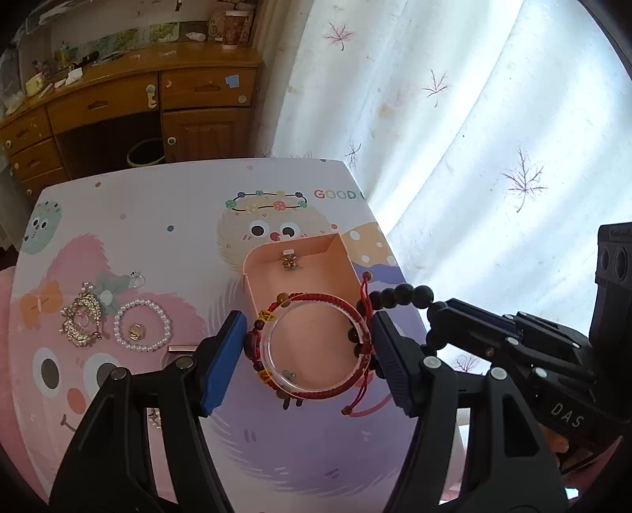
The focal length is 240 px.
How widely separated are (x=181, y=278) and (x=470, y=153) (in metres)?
0.375

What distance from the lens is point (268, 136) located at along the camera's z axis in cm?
64.4

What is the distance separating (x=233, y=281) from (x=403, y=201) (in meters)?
0.283

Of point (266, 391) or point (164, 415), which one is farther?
point (266, 391)

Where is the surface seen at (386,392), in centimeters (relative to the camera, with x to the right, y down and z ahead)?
(10.0, 18.9, 26.4)

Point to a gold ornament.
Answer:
(81, 322)

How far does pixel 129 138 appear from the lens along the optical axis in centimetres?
66.4

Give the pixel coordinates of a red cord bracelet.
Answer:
[316, 308]

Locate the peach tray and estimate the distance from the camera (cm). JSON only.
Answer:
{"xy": [300, 276], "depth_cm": 32.3}

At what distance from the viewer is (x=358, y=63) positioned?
1.281 feet

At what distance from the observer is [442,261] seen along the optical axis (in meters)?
0.309

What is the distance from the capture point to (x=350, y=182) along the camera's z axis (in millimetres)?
471

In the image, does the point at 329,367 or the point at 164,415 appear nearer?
the point at 164,415

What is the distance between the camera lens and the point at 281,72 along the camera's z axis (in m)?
0.507

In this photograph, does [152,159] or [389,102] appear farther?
[152,159]

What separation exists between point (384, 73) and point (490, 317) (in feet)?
1.241

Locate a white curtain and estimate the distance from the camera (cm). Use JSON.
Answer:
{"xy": [474, 138], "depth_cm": 19.9}

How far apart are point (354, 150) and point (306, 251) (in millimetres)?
257

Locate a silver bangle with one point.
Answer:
[182, 349]

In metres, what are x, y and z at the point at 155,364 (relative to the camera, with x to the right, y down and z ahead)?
(-0.175, 0.133, 0.211)

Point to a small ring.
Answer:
[137,279]

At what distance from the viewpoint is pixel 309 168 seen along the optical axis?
1.505ft

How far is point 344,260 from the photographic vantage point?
0.313 meters
